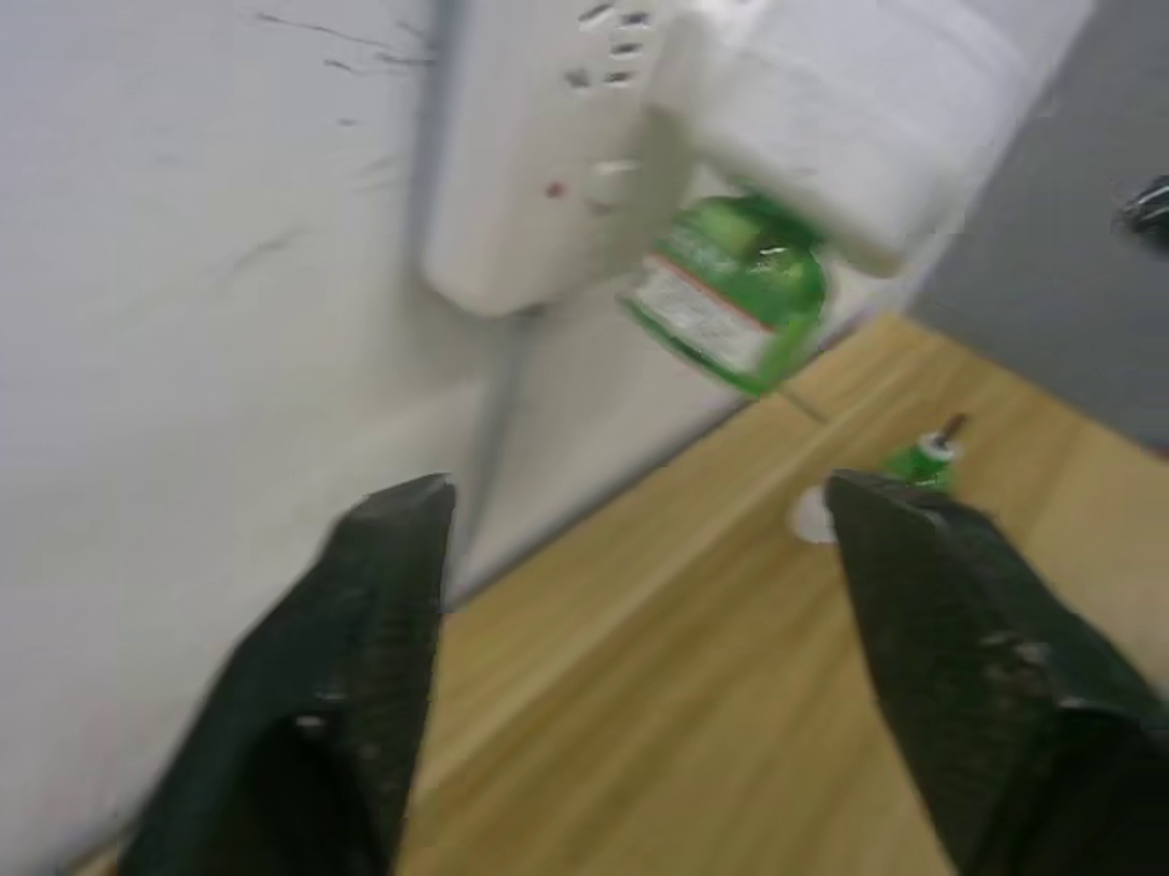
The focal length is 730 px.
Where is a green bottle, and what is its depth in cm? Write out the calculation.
Location: (733, 291)
Endpoints: (663, 236), (815, 335)
Span in the image = √((815 − 663)² + (335 − 236)²) = 181 px
Physical span ≈ 4.3 cm
Depth = focal length × physical span ÷ span in the image = 730 × 4.3 ÷ 181 = 17.3 cm
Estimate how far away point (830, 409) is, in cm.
52.1
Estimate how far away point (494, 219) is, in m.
0.164
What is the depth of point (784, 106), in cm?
14.4
